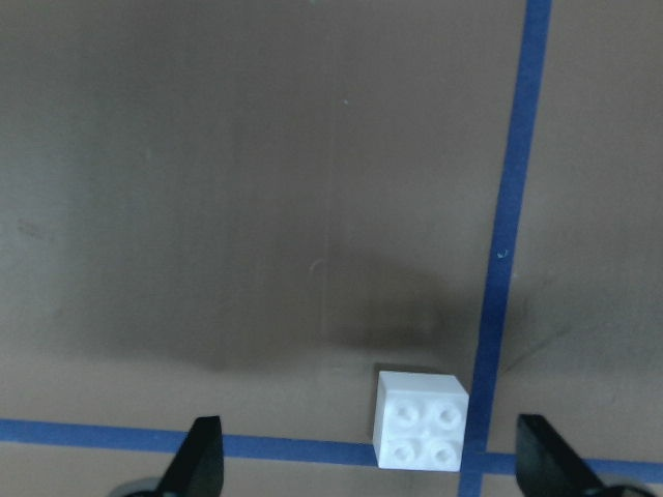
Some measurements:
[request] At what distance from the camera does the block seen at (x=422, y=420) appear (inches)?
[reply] 7 in.
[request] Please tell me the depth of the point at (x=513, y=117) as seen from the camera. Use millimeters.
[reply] 187 mm.
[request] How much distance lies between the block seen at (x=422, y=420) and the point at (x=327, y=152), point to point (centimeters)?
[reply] 11 cm.
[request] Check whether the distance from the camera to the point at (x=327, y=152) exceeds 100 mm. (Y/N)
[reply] Y.
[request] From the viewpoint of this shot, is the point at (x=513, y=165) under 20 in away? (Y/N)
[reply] Y.
